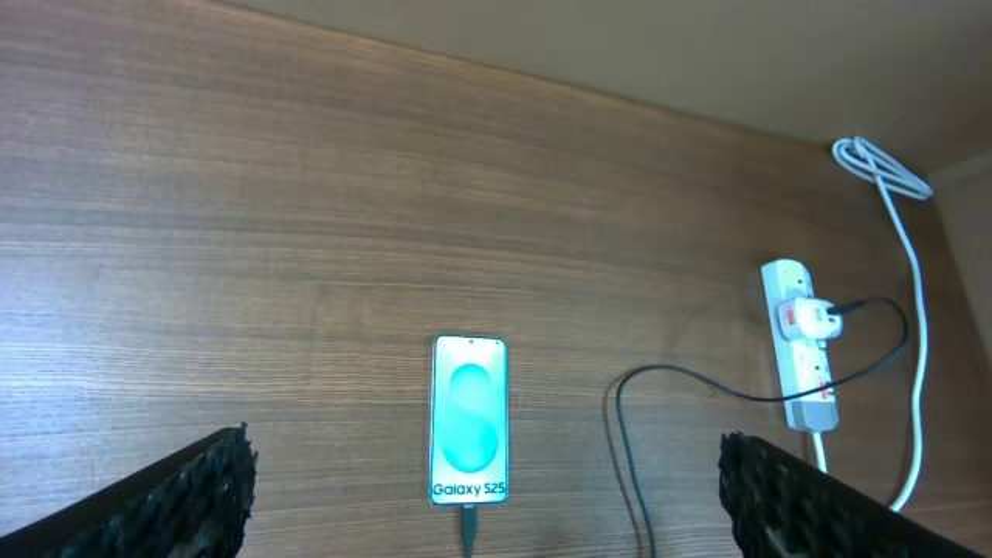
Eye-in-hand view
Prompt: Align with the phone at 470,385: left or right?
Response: Left

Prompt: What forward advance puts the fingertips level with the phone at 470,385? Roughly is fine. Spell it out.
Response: Thirty centimetres

